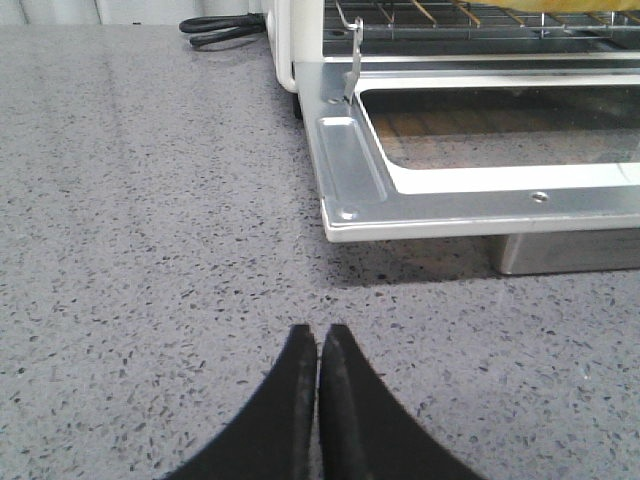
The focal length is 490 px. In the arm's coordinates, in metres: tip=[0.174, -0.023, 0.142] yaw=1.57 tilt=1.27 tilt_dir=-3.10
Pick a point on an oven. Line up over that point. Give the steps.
Oven: pixel (425, 160)
Going straight down, the gripper lands at: (329, 450)
Error right in the picture ≈ 0.057 m
Error up in the picture ≈ 0.174 m
Picture right, in the arm's axes = (cos(yaw), sin(yaw)) = (cos(1.57), sin(1.57)) = (0.001, 1.000)
Picture up, in the arm's axes = (-sin(yaw), cos(yaw)) = (-1.000, 0.001)
Move = error right · picture right + error up · picture up = 0.057 · (0.001, 1.000) + 0.174 · (-1.000, 0.001) = (-0.174, 0.057) m
Target = tip + move = (0.174, -0.023) + (-0.174, 0.057) = (0.000, 0.034) m
Distance to move = √((-0.174)² + 0.057²) = 0.183 m
Lined up already (within 0.02 m)? 0.183 ≥ 0.02, so no
